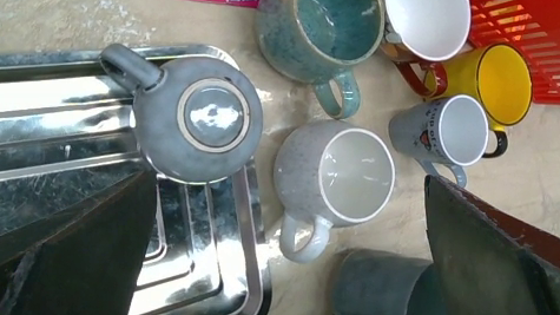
To line up with the shiny steel tray at [30, 131], does the gripper go right or left? Left
which is farther from the gripper fingertips, the handle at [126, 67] or the white mug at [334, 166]? The white mug
In this photo, which way must the handle travel vertically to reach the shiny steel tray at [30, 131]: up or down? Down
After the gripper moves 180 mm in its pointing direction, are the fingertips short of the point level with the shiny steel tray at [30, 131]? Return a boolean. False
